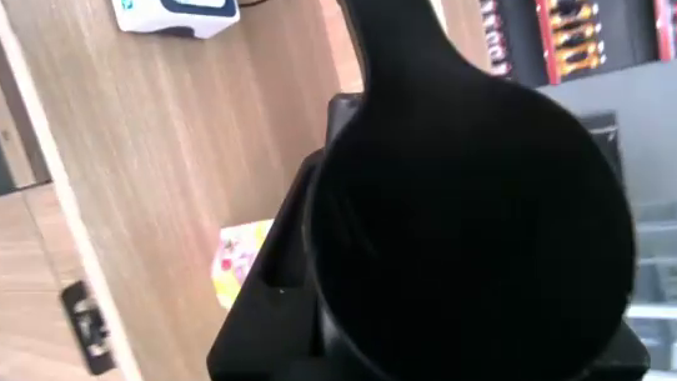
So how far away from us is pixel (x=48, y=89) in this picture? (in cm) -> It's 37.9 centimetres away.
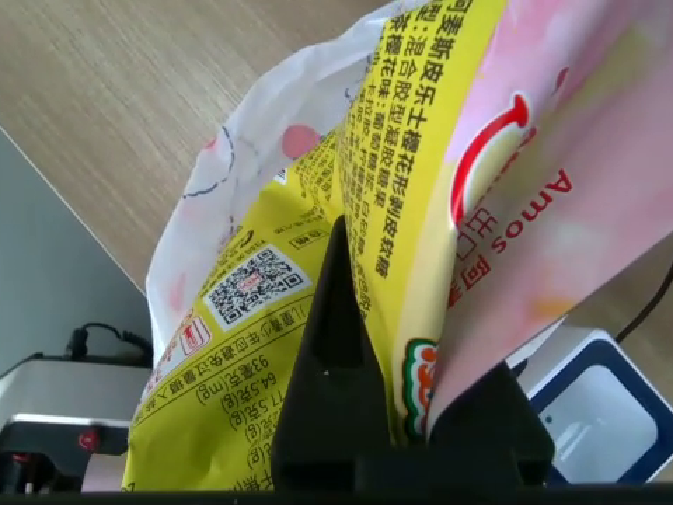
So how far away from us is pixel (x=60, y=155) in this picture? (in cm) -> It's 32.2 centimetres away.
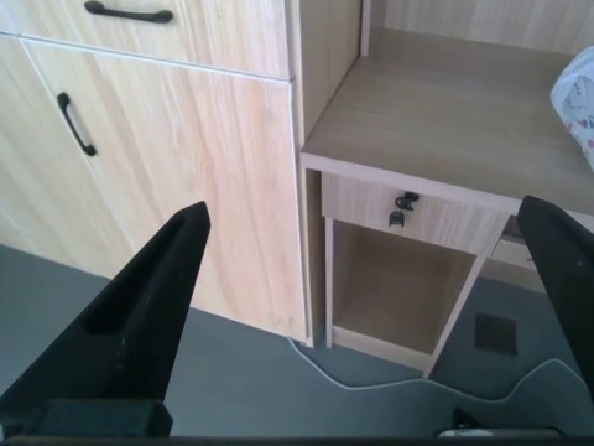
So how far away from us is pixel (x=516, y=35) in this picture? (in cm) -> It's 77.4 centimetres away.
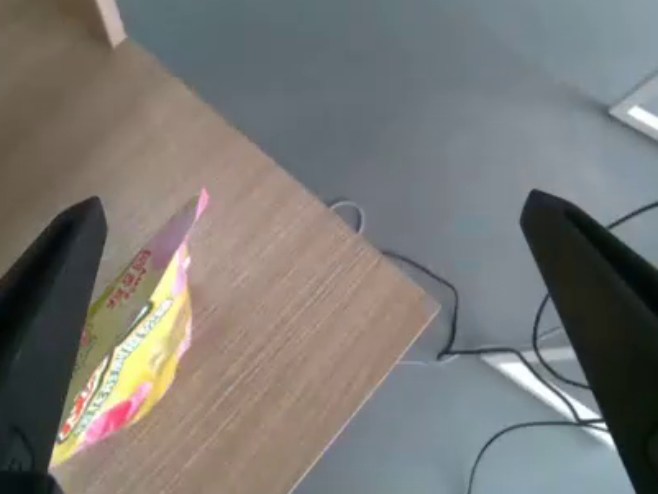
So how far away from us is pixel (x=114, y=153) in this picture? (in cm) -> It's 39.0 centimetres away.
